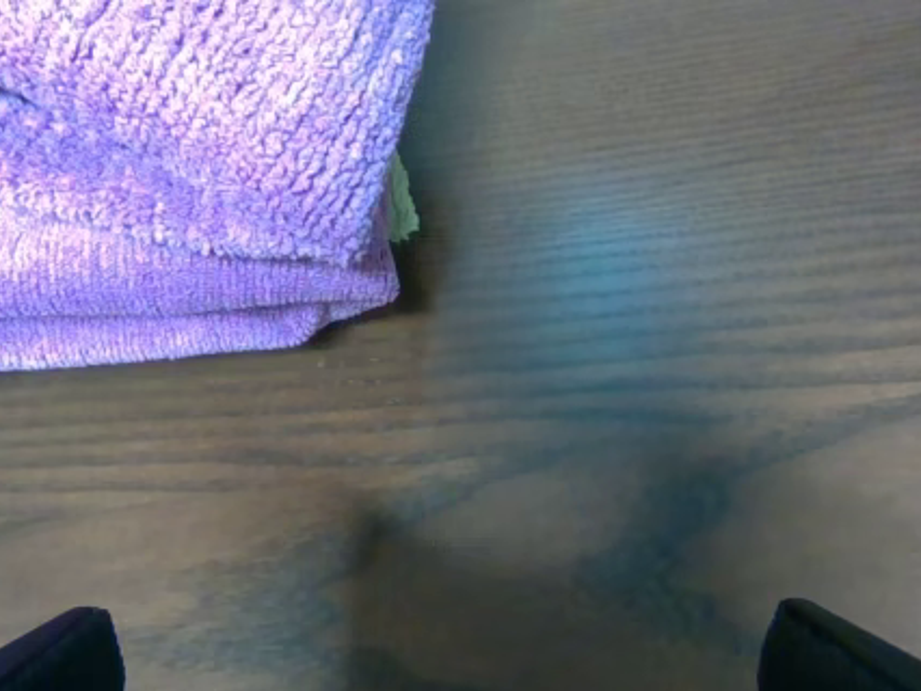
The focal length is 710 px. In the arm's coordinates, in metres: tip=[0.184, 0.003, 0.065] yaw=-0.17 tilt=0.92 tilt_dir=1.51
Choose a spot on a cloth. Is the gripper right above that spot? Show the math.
Cloth: pixel (59, 182)
Going straight down, the gripper lands at: (467, 678)
Offset right in the picture ≈ -0.071 m
Offset up in the picture ≈ 0.083 m
Picture right, in the arm's axes = (cos(yaw), sin(yaw)) = (cos(-0.17), sin(-0.17)) = (0.986, -0.169)
Picture up, in the arm's axes = (-sin(yaw), cos(yaw)) = (0.169, 0.986)
Move = offset right · picture right + offset up · picture up = -0.071 · (0.986, -0.169) + 0.083 · (0.169, 0.986) = (-0.056, 0.094) m
Goal = tip + move = (0.184, 0.003) + (-0.056, 0.094) = (0.128, 0.097) m
Length of the move = √((-0.056)² + 0.094²) = 0.109 m
Lined up (within 0.02 m)? 0.109 ≥ 0.02, so no
